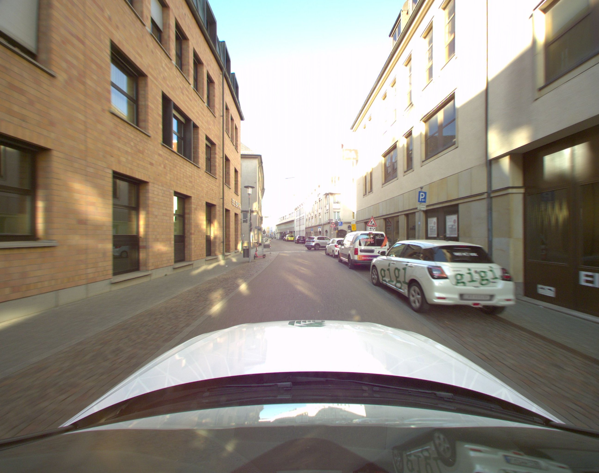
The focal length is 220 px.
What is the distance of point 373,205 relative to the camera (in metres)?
17.5

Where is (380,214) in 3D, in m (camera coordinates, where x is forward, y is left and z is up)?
(16.20, -5.55, 1.49)

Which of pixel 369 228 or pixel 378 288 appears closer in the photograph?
pixel 378 288

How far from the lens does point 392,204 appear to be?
14.2 meters

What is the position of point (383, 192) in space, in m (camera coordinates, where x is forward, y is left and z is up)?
(15.65, -5.56, 2.97)

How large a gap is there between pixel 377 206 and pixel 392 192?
102 inches

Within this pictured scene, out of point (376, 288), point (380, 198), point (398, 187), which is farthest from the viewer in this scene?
point (380, 198)

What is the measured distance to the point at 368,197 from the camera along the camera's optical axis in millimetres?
18638

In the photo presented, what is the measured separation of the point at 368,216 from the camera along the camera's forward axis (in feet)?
61.2

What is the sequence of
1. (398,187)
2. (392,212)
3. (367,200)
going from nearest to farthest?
(398,187) → (392,212) → (367,200)

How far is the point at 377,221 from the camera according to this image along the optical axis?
16.8 metres

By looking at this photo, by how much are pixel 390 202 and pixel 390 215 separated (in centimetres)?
82

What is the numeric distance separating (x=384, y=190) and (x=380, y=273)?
33.4 ft

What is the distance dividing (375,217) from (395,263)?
11879 millimetres

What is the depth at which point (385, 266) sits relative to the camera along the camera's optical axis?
6314 millimetres

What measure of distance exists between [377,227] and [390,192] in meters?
3.12

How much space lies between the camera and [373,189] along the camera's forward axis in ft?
56.3

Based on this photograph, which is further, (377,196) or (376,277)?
(377,196)

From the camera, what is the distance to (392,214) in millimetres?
14157

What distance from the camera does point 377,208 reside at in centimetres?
1679

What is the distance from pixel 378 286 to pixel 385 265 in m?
0.86

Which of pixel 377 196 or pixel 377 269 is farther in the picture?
pixel 377 196

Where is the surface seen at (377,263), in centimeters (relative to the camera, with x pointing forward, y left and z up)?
(679, -225, -84)
